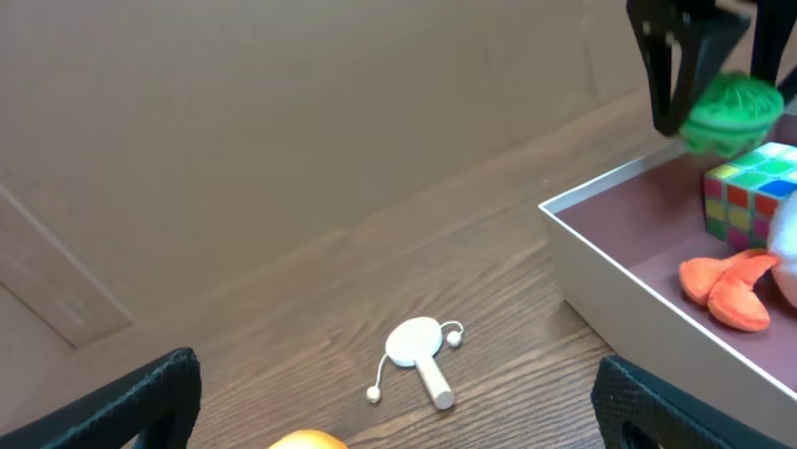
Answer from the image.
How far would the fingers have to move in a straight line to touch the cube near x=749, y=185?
304 millimetres.
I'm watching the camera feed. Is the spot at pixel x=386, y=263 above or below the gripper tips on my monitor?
Above.
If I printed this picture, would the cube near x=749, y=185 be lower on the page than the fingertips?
No.
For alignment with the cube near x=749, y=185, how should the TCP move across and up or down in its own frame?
Right 238 millimetres, down 23 millimetres.
